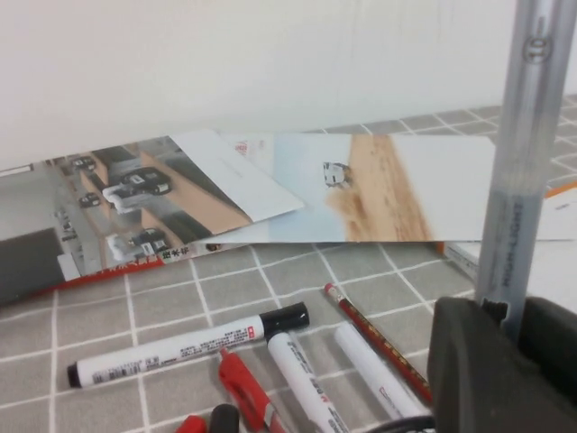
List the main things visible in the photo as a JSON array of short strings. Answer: ["grey pen-like item", "dark gripper fingers", "white marker with black cap", "other white pens", "red pen-like item", "dark red pencil-like stick", "glossy printed sheets", "grey surface with grid lines", "pale wall"]
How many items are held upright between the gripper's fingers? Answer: One
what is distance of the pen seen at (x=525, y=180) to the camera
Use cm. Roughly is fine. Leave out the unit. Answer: 10
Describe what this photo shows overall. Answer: Several pens and markers lie on a grey surface with a grid of pale lines, and glossy printed sheets are spread out behind them. At the right, dark gripper fingers hold a grey, pen-like item upright. A plain pale wall fills the background.
